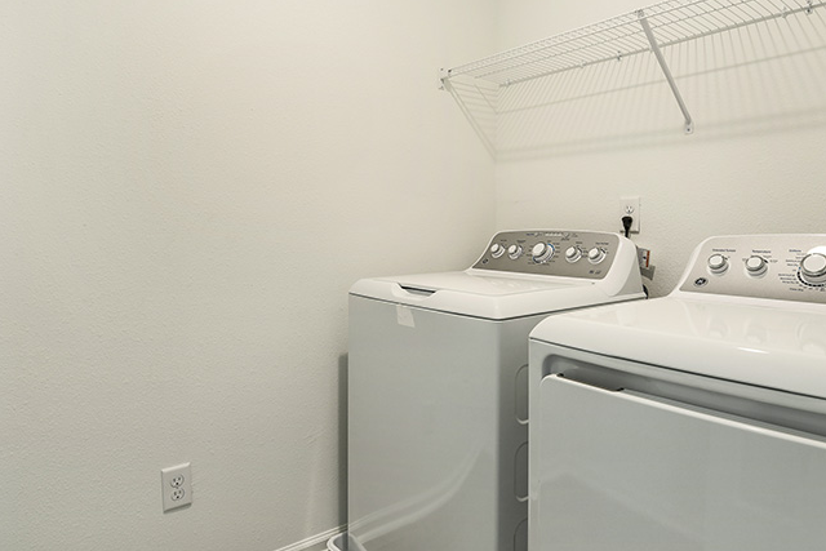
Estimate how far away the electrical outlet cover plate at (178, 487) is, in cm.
148.7
